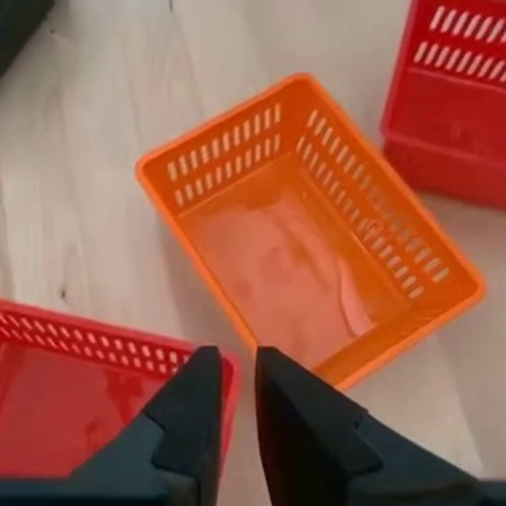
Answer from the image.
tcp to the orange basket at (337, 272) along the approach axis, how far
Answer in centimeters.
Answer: 18.7
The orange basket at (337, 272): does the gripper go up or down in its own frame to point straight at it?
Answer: down
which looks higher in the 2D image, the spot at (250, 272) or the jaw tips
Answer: the spot at (250, 272)
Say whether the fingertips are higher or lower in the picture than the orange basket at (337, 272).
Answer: lower
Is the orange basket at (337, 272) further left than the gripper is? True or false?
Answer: false
